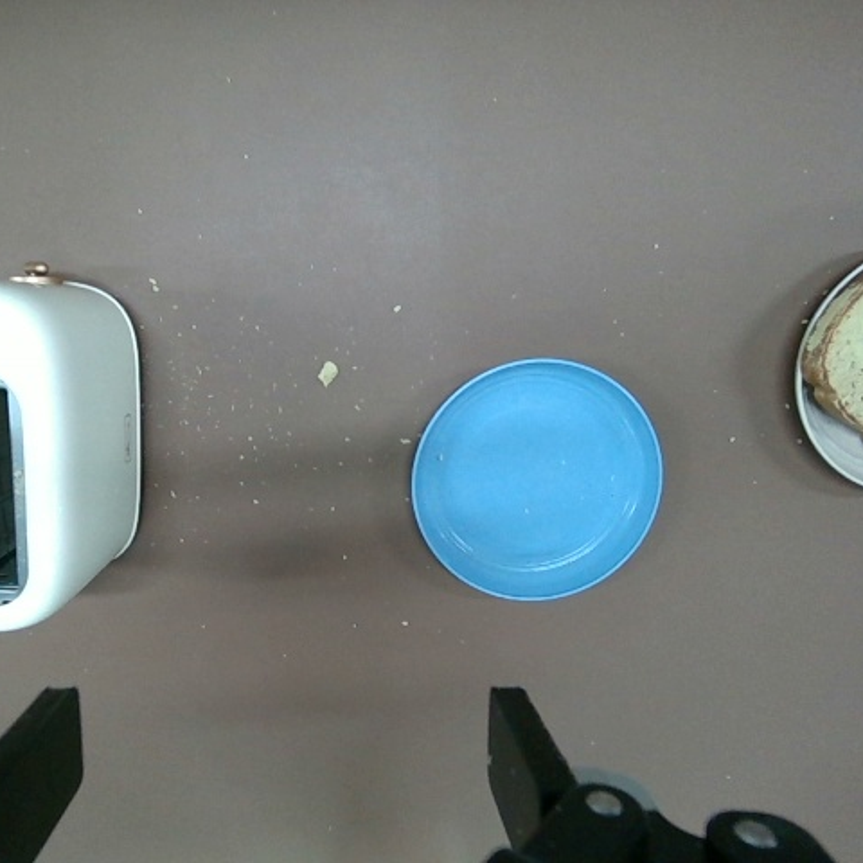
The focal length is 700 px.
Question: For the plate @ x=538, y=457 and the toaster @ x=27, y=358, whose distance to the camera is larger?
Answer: the plate

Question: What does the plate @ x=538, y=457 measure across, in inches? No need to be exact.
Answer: 8 inches

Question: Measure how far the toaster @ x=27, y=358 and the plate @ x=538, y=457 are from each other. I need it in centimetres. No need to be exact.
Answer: 39 centimetres

